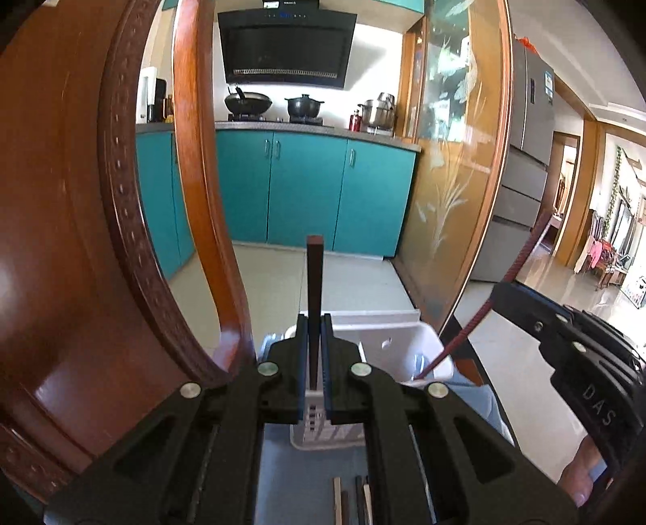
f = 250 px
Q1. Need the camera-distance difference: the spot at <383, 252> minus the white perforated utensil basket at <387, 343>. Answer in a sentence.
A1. The spot at <383, 252> is more remote from the camera than the white perforated utensil basket at <387, 343> by 1.38 m.

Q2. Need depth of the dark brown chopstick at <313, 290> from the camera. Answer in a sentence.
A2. From the viewpoint of this photo, the dark brown chopstick at <313, 290> is 0.11 m away.

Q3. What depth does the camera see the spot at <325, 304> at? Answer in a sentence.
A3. The spot at <325, 304> lies at roughly 1.20 m from the camera.

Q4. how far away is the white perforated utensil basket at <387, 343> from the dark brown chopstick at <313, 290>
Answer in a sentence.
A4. The straight-line distance between the dark brown chopstick at <313, 290> and the white perforated utensil basket at <387, 343> is 0.17 m.

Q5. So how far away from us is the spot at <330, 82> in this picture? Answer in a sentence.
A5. The spot at <330, 82> sits 1.47 m from the camera.

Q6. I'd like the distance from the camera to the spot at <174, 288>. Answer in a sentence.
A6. Along the camera's viewing axis, the spot at <174, 288> is 1.15 m out.

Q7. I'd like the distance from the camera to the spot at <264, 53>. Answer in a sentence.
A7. The picture puts the spot at <264, 53> at a depth of 1.26 m.

